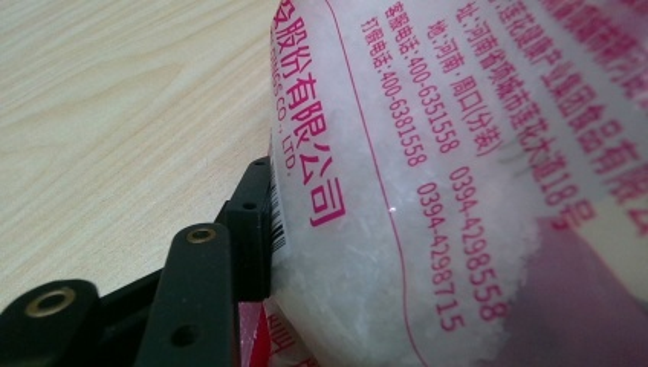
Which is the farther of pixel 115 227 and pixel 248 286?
pixel 115 227

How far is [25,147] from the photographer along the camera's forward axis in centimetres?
12.3

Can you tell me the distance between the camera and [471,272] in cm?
4.4

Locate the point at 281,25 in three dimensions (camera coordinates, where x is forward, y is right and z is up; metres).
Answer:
(0.077, -0.009, 0.037)

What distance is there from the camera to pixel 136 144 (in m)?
0.124

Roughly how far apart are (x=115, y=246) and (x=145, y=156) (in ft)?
0.112

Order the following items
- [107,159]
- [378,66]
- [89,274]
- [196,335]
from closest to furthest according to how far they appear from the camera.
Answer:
[196,335] < [378,66] < [89,274] < [107,159]

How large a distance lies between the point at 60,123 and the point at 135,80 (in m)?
0.033

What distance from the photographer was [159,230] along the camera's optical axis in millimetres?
107

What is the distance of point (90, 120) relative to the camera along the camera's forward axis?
0.129 meters

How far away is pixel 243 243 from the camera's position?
0.210 ft

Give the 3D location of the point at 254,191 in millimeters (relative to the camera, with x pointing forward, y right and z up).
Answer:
(70, -14, -2)

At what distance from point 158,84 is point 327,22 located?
3.87 inches

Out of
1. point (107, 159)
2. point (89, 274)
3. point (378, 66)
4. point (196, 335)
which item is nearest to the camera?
point (196, 335)

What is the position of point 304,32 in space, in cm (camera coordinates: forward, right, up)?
(7.2, -0.4, 3.3)

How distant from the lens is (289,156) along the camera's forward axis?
0.066 metres

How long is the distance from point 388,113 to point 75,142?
0.408 ft

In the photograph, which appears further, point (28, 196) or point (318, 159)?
point (28, 196)

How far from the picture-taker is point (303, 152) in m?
0.064

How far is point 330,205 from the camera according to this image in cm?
5.8

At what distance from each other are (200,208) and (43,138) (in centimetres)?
7.2

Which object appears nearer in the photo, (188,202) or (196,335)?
(196,335)

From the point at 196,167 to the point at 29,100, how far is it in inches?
3.21
